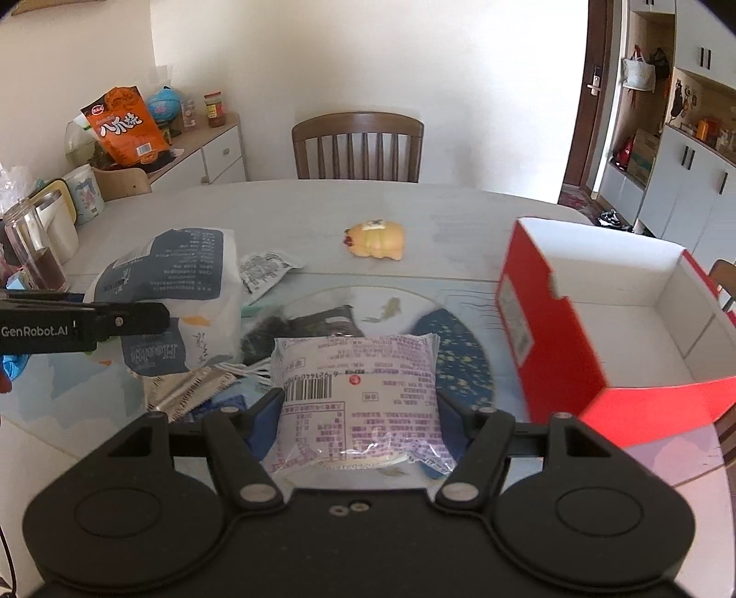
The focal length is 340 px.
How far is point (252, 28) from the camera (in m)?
0.840
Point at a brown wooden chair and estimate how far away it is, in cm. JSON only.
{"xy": [358, 123], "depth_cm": 102.7}
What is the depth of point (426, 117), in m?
1.058
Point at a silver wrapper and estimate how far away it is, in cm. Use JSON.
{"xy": [183, 391], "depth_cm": 25.9}
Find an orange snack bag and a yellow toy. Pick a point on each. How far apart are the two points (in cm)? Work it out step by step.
Orange snack bag: pixel (123, 124), depth ≈ 57.7 cm
Yellow toy: pixel (377, 239), depth ≈ 40.8 cm
Gap across the image ≈ 68.3 cm
Depth gap = 57.7 - 40.8 = 16.9 cm
Straight-line distance = √(gap across the image² + depth gap²) = √(68.3² + 16.9²) = 70.4 cm
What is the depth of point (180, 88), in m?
0.988
